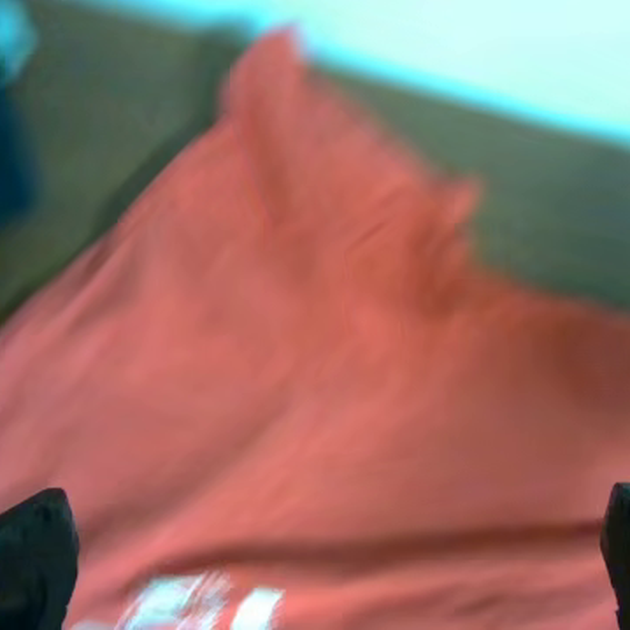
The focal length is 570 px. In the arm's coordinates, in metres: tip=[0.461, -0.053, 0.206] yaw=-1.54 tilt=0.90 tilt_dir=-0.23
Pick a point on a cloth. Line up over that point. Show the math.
Cloth: at (336, 425)
Where the gripper would land: (202, 542)
Error right in the image ≈ 0.067 m
Error up in the image ≈ 0.062 m
Image right, in the arm's axes = (cos(yaw), sin(yaw)) = (cos(-1.54), sin(-1.54)) = (0.031, -1.000)
Image up, in the arm's axes = (-sin(yaw), cos(yaw)) = (1.000, 0.031)
Move = error right * image right + error up * image up = 0.067 * (0.031, -1.000) + 0.062 * (1.000, 0.031) = (0.064, -0.065) m
New position = tip + move = (0.461, -0.053) + (0.064, -0.065) = (0.525, -0.118) m
Length of the move = sqrt(0.064^2 + (-0.065)^2) = 0.091 m
Lined up already (within 0.02 m)? 0.091 >= 0.02, so no
